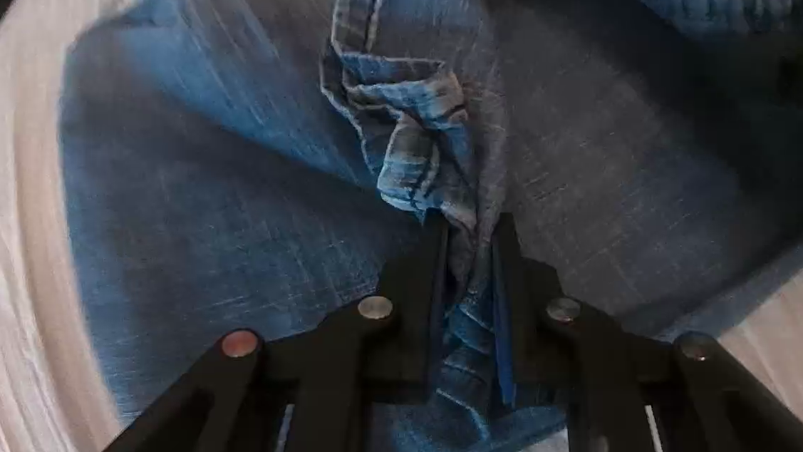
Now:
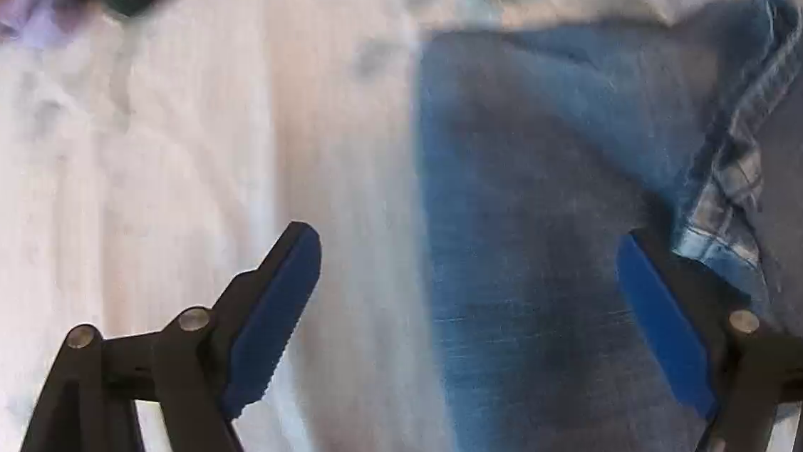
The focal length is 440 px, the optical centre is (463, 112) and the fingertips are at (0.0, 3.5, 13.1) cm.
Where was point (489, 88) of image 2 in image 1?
[100, 78]
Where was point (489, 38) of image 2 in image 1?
[106, 27]
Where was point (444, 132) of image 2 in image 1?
[62, 137]
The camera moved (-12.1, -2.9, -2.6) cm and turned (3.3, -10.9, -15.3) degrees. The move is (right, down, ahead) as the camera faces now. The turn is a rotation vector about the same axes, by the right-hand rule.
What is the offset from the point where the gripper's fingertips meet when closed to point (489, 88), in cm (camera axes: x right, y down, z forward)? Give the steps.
Same point in image 1: (100, 78)
Lens distortion: too large to triangulate
Depth by eye ≈ 17.2 cm
Right of the camera = (x - centre x) × depth / focal length = (489 - 463) × 17.2 / 440 = 1.0 cm
Down from the camera = (y - centre y) × depth / focal length = (88 - 112) × 17.2 / 440 = -0.9 cm
From the fingertips = (right, down, depth) - fingertips = (1.0, -0.9, 17.2) - (0.0, 3.5, 13.1) = (1.0, -4.4, 4.1) cm
Between the fingers? no
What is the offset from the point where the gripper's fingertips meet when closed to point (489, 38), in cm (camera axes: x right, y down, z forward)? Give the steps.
Same point in image 1: (106, 27)
Lens distortion: too large to triangulate
Depth by eye ≈ 18.4 cm
Right of the camera = (x - centre x) × depth / focal length = (489 - 463) × 18.4 / 440 = 1.1 cm
Down from the camera = (y - centre y) × depth / focal length = (38 - 112) × 18.4 / 440 = -3.1 cm
From the fingertips = (right, down, depth) - fingertips = (1.1, -3.1, 18.4) - (0.0, 3.5, 13.1) = (1.1, -6.6, 5.3) cm
Between the fingers? no
